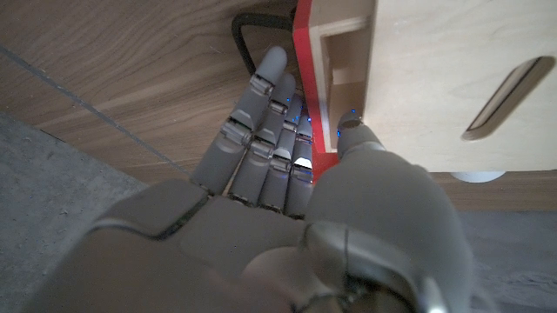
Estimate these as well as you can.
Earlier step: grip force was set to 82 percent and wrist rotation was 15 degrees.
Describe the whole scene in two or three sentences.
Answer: A grey robotic hand with jointed fingers reaches over a brown wood-grain surface toward a pale wooden object with a red edge. The thumb is at an opening in the object, while the other fingers are on the outer side of the red edge. A grey floor can be seen in the corner.
Depth reading at pixel (265, 29) (centimeters)?
Answer: From the viewpoint of this photo, pixel (265, 29) is 20.1 cm away.
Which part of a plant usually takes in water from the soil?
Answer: The roots usually take in water from the soil.
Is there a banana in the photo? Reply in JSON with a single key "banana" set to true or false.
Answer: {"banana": false}
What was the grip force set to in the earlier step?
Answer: The grip force was set to 82 percent.
Now determine: pixel (80, 65) or the point @ (452, 79), which is farther from the camera?
Answer: From the camera's viewpoint, the farther of pixel (80, 65) and the point @ (452, 79) is pixel (80, 65).
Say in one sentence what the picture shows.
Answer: The picture shows a grey robotic hand close to a pale wooden object with a red edge, above a wood-grain surface.
Taking pixel (248, 51) as the closer one, how much farther is pixel (160, 123) (centimeters)?
Answer: Seen from the camera, pixel (160, 123) lies further off than pixel (248, 51) by about 13.6 cm.
